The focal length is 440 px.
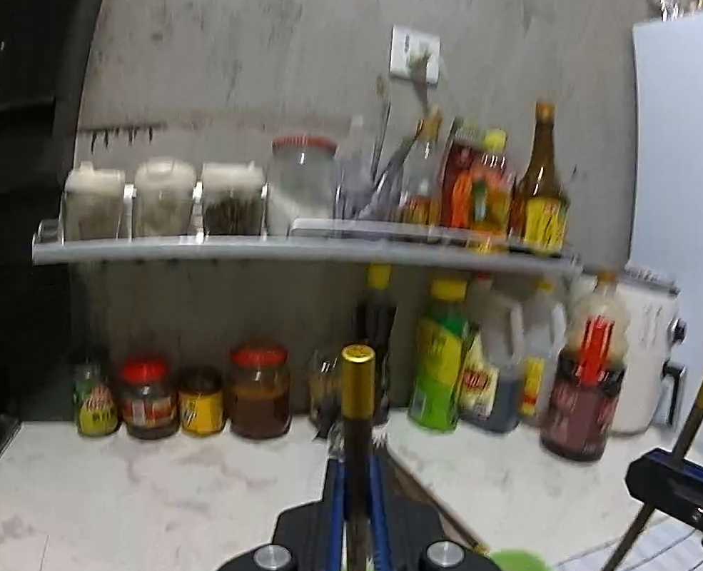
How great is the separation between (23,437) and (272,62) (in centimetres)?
69.1

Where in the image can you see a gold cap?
(357,385)

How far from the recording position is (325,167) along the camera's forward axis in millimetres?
575

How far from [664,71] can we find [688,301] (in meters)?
0.519

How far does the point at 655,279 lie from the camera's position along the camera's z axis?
64.1 cm

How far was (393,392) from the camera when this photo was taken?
2.371ft

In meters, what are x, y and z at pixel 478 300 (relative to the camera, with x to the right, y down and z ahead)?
(0.207, 0.020, 0.700)

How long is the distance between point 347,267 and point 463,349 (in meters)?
0.219

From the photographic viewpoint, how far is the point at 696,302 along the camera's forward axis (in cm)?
67.3

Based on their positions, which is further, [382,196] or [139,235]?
[382,196]

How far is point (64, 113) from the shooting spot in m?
0.490

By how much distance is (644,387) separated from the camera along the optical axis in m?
0.645

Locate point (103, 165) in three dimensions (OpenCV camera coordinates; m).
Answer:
(-0.361, -0.192, 0.561)

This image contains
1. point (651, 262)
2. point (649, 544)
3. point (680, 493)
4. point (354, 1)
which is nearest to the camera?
point (680, 493)

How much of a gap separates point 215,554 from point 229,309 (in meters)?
0.367

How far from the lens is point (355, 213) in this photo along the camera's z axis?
23.25 inches

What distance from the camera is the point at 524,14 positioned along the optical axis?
71.4 cm

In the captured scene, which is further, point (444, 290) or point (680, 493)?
point (444, 290)
